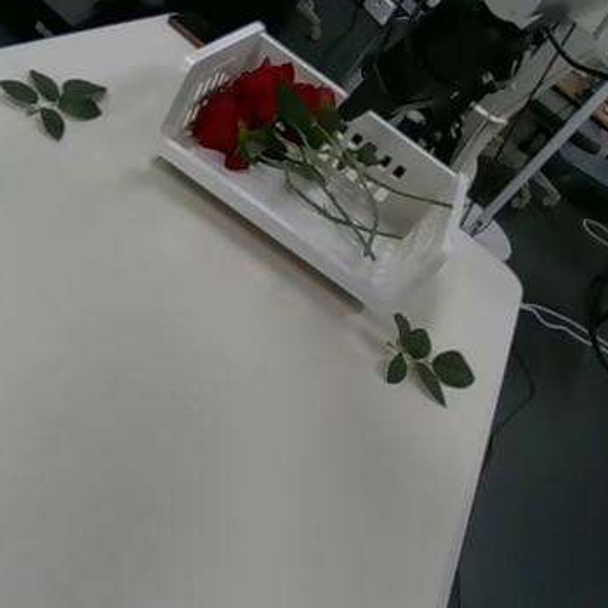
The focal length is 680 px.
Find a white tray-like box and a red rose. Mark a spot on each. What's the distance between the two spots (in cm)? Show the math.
White tray-like box: pixel (426, 237), depth ≈ 84.4 cm
Red rose: pixel (218, 120), depth ≈ 84.7 cm
Difference in the image plane ≈ 29.6 cm
Depth difference = 84.7 - 84.4 = 0.3 cm
Total distance = √(difference in the image plane² + depth difference²) = √(29.6² + 0.3²) = 29.6 cm
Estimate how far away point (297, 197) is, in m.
0.905
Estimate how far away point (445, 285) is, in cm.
96.9
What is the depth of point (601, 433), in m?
2.545
